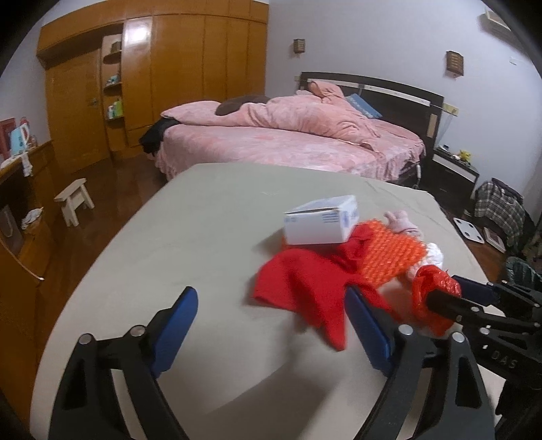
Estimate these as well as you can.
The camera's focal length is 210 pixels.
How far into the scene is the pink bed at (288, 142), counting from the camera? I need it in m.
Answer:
0.794 m
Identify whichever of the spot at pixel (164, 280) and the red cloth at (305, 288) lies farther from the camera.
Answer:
The spot at pixel (164, 280)
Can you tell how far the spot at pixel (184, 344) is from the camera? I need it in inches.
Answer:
5.5 in
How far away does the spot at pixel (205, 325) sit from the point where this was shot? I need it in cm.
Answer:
15.6 cm
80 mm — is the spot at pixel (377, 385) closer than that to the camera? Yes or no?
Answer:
No
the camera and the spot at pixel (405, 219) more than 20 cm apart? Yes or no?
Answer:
Yes
